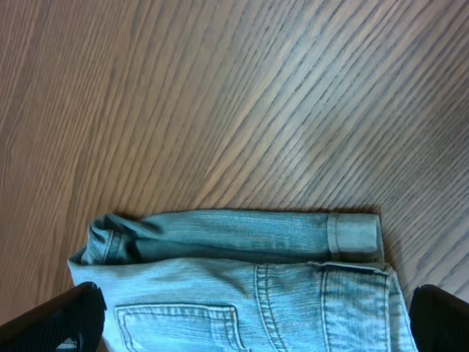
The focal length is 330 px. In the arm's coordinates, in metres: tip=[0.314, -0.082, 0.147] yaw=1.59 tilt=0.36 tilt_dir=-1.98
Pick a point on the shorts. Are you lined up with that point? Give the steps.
Shorts: pixel (238, 284)
Where the gripper would land: (328, 173)
Gap right in the picture ≈ -0.058 m
Gap up in the picture ≈ -0.084 m
Picture right, in the arm's axes = (cos(yaw), sin(yaw)) = (cos(1.59), sin(1.59)) = (-0.019, 1.000)
Picture up, in the arm's axes = (-sin(yaw), cos(yaw)) = (-1.000, -0.019)
Move = gap right * picture right + gap up * picture up = -0.058 * (-0.019, 1.000) + (-0.084) * (-1.000, -0.019) = (0.085, -0.056) m
New position = tip + move = (0.314, -0.082) + (0.085, -0.056) = (0.399, -0.138) m
Distance to move = sqrt(0.085^2 + (-0.056)^2) = 0.102 m
Lined up (within 0.02 m)? 0.102 >= 0.02, so no
